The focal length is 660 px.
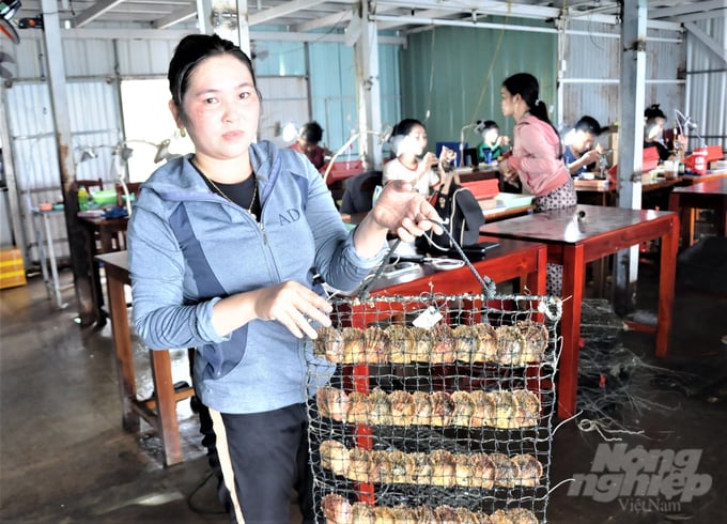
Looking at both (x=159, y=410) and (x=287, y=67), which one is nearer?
(x=159, y=410)

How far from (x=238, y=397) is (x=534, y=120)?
10.5 ft

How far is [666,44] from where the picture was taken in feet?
37.2

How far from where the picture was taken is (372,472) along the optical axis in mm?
1585

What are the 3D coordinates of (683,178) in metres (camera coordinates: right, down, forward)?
(3.10, -0.81, 6.42)

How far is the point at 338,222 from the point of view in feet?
5.37

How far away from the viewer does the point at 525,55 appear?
35.3ft

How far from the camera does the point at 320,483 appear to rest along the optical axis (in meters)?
1.55

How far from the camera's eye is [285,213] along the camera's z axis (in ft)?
4.87

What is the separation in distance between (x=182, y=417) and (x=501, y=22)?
9.25m

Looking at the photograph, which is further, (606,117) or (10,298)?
(606,117)

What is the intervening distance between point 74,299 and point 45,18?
2.66 metres

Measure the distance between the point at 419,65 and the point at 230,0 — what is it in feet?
32.6

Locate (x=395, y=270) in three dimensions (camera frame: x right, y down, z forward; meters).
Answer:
(0.13, 0.03, 2.78)

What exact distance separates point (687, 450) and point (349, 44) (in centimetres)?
496

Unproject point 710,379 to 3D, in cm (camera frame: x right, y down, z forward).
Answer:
(192, 65, 367)

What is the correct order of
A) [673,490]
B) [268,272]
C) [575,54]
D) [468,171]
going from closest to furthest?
[268,272], [673,490], [468,171], [575,54]

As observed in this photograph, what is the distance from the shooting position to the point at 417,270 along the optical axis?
2766mm

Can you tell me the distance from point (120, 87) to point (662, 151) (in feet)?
22.8

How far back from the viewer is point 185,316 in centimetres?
130

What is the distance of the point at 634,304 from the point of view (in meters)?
5.07

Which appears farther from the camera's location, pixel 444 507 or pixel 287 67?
pixel 287 67

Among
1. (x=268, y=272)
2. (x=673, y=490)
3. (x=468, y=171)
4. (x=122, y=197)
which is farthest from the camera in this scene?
(x=468, y=171)
